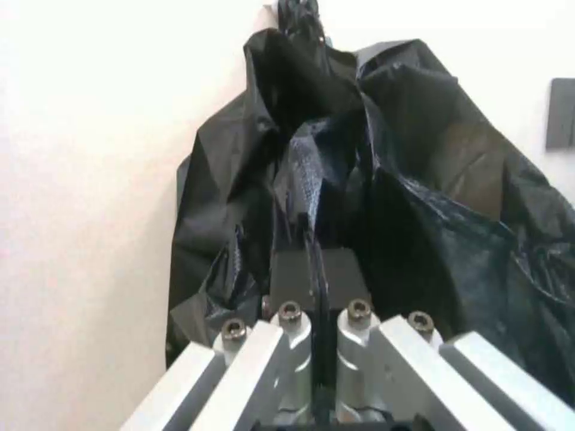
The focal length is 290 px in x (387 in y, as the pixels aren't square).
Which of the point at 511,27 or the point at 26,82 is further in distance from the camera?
the point at 511,27

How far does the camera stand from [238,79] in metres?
0.277

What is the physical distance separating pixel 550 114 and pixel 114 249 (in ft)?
2.038

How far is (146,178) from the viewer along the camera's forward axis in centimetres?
25.8

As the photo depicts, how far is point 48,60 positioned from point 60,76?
0.036 ft

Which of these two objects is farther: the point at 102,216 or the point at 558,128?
the point at 558,128

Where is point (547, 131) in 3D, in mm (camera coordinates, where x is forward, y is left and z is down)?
(467, -419, -105)

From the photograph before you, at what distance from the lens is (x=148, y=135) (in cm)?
25.4

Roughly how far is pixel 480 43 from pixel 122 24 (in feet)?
1.395

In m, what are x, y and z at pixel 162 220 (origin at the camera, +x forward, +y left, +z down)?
(0.268, 0.114, 0.001)

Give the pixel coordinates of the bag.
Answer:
(384, 198)

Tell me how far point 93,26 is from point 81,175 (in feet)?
0.295

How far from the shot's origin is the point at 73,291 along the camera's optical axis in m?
0.253

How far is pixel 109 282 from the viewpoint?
0.851ft

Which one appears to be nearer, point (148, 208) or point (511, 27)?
point (148, 208)

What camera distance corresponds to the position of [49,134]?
0.751 feet

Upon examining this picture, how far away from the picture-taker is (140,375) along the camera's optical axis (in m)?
0.282

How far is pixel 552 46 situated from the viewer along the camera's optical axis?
0.439 metres
